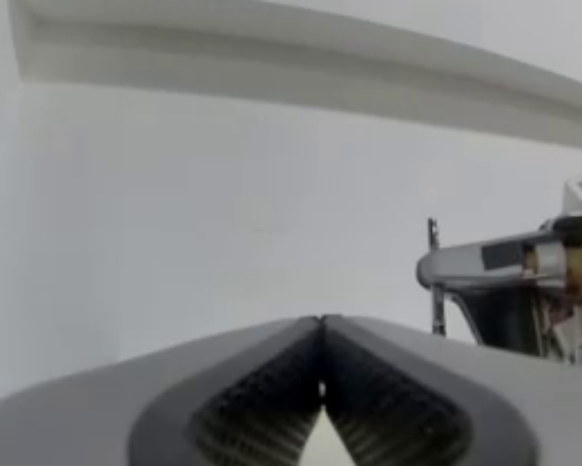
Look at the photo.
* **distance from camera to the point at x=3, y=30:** 49.7 cm.
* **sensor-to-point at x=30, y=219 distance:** 63.3 cm.
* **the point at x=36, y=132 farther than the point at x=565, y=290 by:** 42.1 cm.
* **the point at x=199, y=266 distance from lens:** 69.8 cm.
